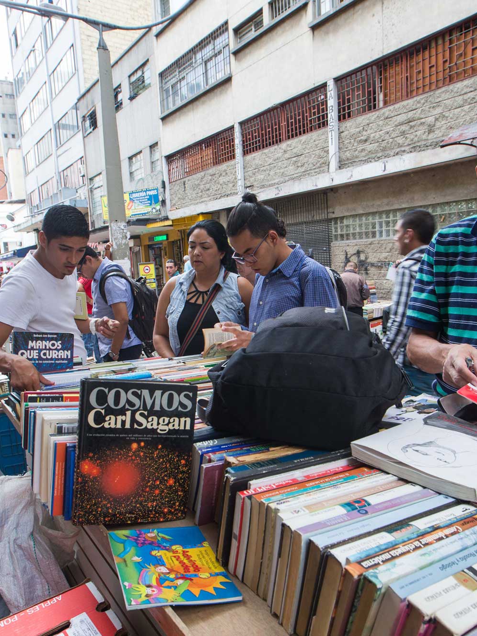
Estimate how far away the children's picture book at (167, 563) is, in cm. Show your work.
Endpoints: (123, 595), (236, 587)
Physical span ≈ 24.7 cm
Apparent span = √((236 - 123)² + (595 - 587)²) = 113 px
Focal length ≈ 470 px
Distance from the camera = focal length × physical span / apparent span = 470 × 24.7 / 113 = 102.7 cm
